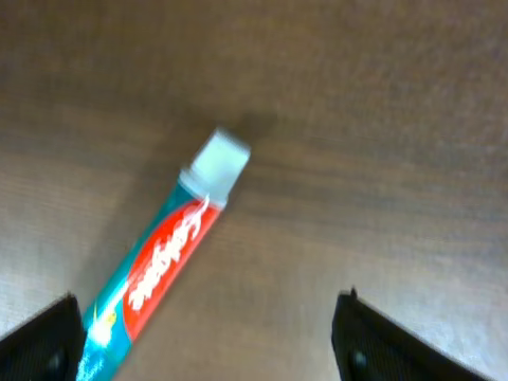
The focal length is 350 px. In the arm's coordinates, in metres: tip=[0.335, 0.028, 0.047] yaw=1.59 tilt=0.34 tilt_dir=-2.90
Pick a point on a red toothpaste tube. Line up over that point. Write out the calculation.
Red toothpaste tube: pixel (119, 312)
Spot straight below the gripper: (218, 251)
Error right in the image ≈ -0.039 m
Error up in the image ≈ -0.021 m
Image right, in the arm's axes = (cos(yaw), sin(yaw)) = (cos(1.59), sin(1.59)) = (-0.019, 1.000)
Image up, in the arm's axes = (-sin(yaw), cos(yaw)) = (-1.000, -0.019)
Move = error right × image right + error up × image up = -0.039 × (-0.019, 1.000) + (-0.021) × (-1.000, -0.019) = (0.022, -0.039) m
New position = tip + move = (0.335, 0.028) + (0.022, -0.039) = (0.357, -0.011) m
Length of the move = √(0.022² + (-0.039)²) = 0.045 m
Already lined up (within 0.02 m)? 0.045 ≥ 0.02, so no
